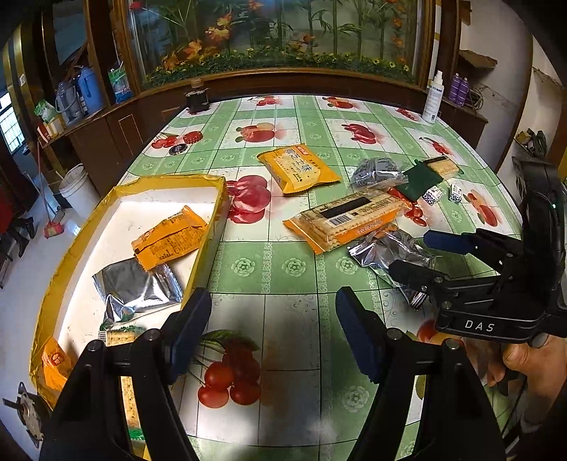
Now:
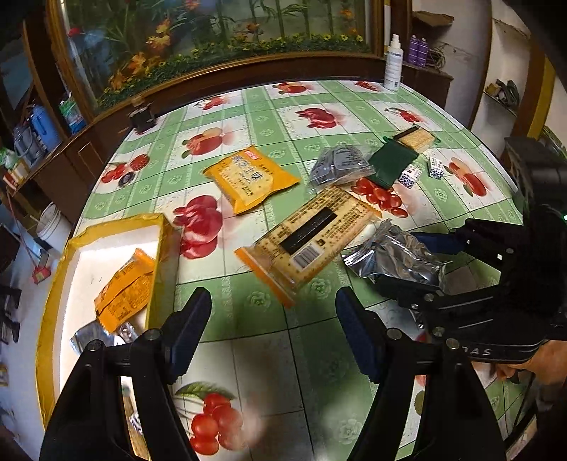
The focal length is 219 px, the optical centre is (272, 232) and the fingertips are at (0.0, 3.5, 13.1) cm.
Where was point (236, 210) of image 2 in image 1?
[286, 190]
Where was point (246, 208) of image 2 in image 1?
[294, 191]
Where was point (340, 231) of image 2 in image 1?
[372, 209]
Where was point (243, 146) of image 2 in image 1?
[294, 143]
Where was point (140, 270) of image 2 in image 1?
[188, 222]
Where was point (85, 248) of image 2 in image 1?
[129, 197]
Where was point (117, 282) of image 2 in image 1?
[164, 228]
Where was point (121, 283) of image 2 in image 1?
[167, 229]
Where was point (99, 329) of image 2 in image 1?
[134, 266]
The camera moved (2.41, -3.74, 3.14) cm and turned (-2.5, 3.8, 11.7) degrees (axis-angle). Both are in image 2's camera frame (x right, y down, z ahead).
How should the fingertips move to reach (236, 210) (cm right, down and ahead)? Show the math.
Same point in image 1: (286, 190)
Lens distortion: small
Corrected for the turn = (286, 190) rotated by (2.5, -3.8, -11.7) degrees = (262, 180)
Shift in y = 180 - 210 = -30 px
Pixels from centre = 180 - 232 = -52 px
Depth = (focal length · move down - pixels from centre · move ahead) / shift = (219 · (-3.74) - (-52) · 3.14) / (-30) = (-819.06 - (-163.28)) / (-30) = -655.78 / (-30) = 21.9 cm
Right of the camera = (x - centre x) · depth / focal length = (236 - 272) · 21.9 / 219 = -3.6 cm
Down from the camera = (y - centre y) · depth / focal length = (210 - 232) · 21.9 / 219 = -2.2 cm
Offset = (right, down, depth) - fingertips = (-3.6, -2.2, 21.9) - (0.0, 3.5, 13.1) = (-3.6, -5.7, 8.8) cm
Between the fingers? no
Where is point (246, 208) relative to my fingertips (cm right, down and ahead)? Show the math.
Same point in image 1: (294, 191)
Lens distortion: small
Corrected for the turn = (294, 191) rotated by (2.5, -3.8, -11.7) degrees = (270, 179)
Shift in y = 179 - 208 = -29 px
Pixels from centre = 179 - 232 = -53 px
Depth = (focal length · move down - pixels from centre · move ahead) / shift = (219 · (-3.74) - (-53) · 3.14) / (-29) = (-819.06 - (-166.42)) / (-29) = -652.64 / (-29) = 22.5 cm
Right of the camera = (x - centre x) · depth / focal length = (246 - 272) · 22.5 / 219 = -2.7 cm
Down from the camera = (y - centre y) · depth / focal length = (208 - 232) · 22.5 / 219 = -2.5 cm
Offset = (right, down, depth) - fingertips = (-2.7, -2.5, 22.5) - (0.0, 3.5, 13.1) = (-2.7, -6.0, 9.4) cm
Between the fingers? no
